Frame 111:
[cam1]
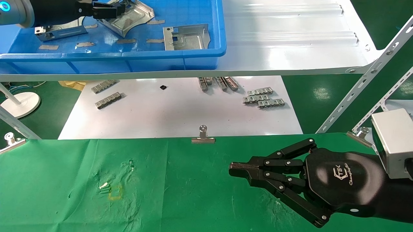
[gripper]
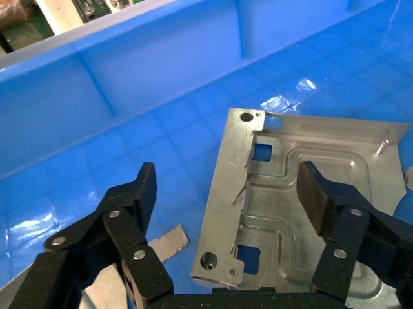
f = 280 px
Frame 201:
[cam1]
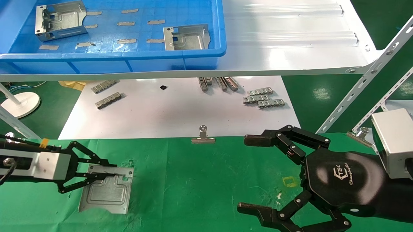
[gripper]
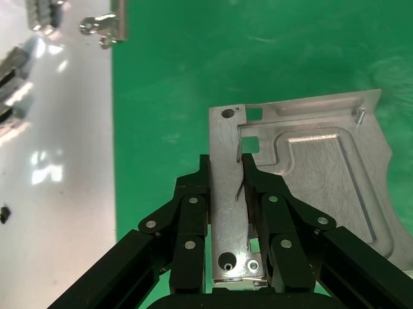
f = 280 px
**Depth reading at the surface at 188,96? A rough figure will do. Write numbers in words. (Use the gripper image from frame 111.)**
Fourteen inches

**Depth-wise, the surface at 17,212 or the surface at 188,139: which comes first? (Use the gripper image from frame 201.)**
The surface at 188,139

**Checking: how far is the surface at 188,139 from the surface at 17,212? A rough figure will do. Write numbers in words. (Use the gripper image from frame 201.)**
Sixteen inches

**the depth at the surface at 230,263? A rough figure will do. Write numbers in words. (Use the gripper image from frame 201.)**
Five inches

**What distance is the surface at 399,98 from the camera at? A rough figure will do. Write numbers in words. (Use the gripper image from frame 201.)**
Eight inches

